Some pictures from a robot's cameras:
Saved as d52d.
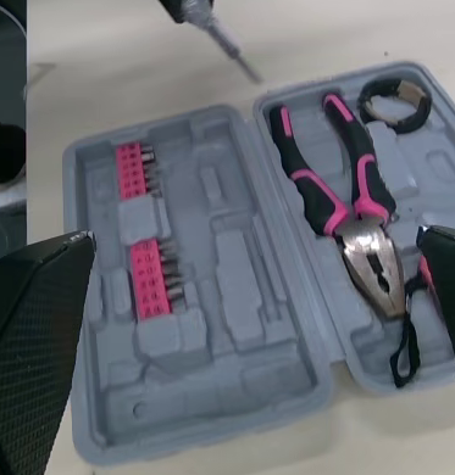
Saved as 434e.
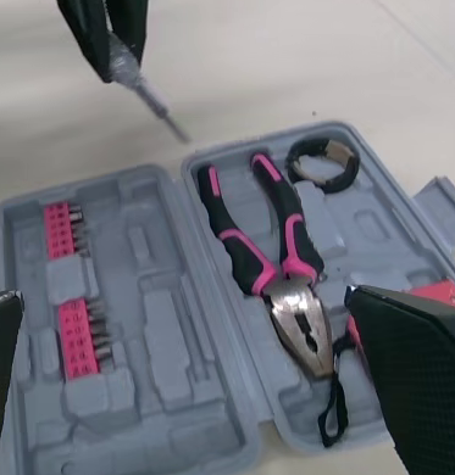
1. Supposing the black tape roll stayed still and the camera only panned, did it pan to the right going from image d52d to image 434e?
yes
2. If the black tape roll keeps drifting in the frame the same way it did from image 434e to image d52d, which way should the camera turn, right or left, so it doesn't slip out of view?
right
